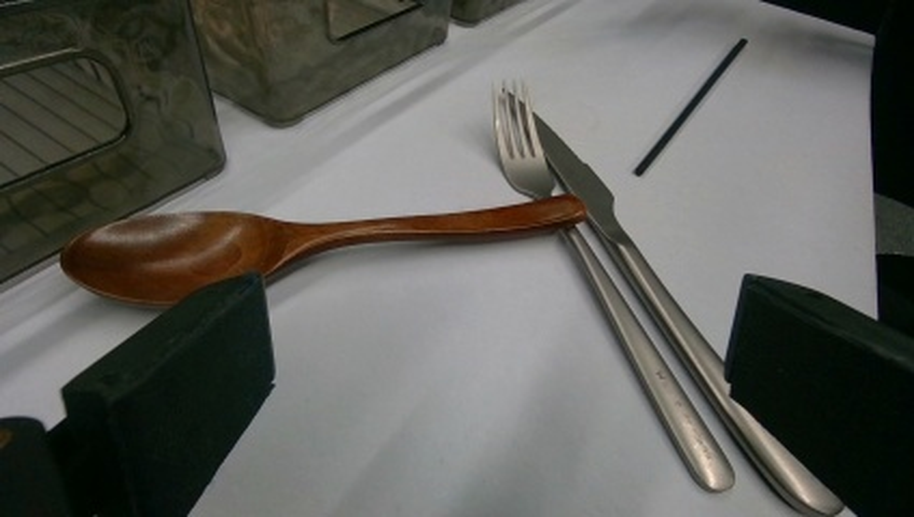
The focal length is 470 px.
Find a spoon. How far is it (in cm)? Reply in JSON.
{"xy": [149, 257], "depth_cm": 15.0}
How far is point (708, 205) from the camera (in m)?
0.23
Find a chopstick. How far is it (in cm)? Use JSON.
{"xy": [656, 151], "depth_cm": 25.5}
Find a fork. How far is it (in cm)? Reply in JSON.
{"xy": [524, 166], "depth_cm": 22.6}
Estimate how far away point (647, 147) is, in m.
0.26
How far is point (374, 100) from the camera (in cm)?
25.4
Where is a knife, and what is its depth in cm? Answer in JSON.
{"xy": [800, 490], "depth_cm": 13.6}
